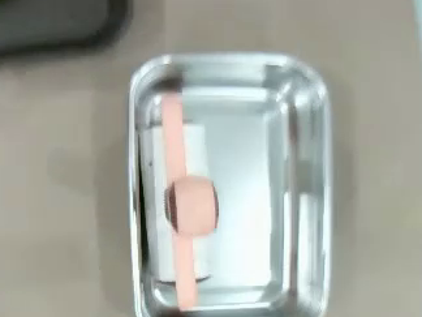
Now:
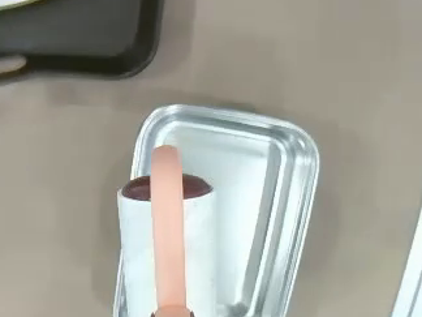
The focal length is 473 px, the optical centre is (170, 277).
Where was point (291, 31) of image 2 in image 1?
out of view
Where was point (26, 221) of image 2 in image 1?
[18, 228]
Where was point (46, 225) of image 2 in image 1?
[41, 228]
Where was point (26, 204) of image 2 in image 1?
[16, 209]
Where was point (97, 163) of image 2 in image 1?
[87, 150]
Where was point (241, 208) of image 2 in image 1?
[251, 170]
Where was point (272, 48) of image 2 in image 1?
[248, 4]
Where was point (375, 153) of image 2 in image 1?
[375, 91]
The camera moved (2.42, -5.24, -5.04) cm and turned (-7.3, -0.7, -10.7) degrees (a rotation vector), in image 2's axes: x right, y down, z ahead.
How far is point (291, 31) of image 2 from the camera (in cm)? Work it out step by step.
Match in image 1: out of view, so can't triangulate
Depth ~ 33.6 cm
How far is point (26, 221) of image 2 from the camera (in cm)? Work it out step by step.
Match in image 1: (18, 228)
Lens distortion: too large to triangulate
Depth ~ 38.3 cm
